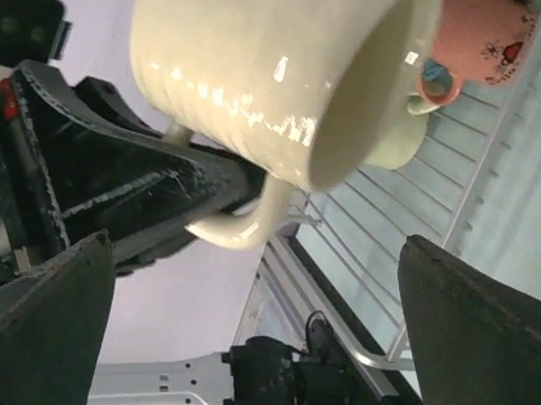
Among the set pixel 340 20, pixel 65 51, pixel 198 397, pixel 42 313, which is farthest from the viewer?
pixel 65 51

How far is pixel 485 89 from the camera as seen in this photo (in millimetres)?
520

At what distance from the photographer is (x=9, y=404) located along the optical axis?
0.280ft

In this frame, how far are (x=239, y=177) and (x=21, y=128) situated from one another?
0.10 metres

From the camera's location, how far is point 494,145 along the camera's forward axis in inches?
16.90

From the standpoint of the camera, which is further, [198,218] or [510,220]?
[510,220]

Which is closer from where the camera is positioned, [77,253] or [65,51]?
[77,253]

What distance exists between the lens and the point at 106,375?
57.0 cm

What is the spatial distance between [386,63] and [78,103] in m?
0.14

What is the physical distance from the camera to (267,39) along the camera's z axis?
0.578ft

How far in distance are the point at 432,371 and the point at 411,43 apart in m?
0.13

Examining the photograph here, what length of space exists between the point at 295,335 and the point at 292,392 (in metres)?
0.19

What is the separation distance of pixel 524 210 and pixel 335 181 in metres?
0.30

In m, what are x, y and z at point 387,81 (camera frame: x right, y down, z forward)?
(0.046, -0.048, 0.223)

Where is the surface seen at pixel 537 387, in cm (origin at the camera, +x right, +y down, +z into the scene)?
(3.6, 2.5, 7.7)

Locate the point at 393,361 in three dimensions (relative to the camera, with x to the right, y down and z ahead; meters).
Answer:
(0.107, 0.139, 0.500)

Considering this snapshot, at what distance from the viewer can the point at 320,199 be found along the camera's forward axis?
782 mm

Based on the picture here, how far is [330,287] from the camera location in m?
0.72

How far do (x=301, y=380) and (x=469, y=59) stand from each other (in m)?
0.38

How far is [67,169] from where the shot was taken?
0.24 meters

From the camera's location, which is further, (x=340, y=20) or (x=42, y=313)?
(x=340, y=20)

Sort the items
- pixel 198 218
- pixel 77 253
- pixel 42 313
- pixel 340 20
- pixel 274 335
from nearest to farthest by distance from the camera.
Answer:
pixel 42 313
pixel 77 253
pixel 340 20
pixel 198 218
pixel 274 335

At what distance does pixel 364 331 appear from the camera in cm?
64.1
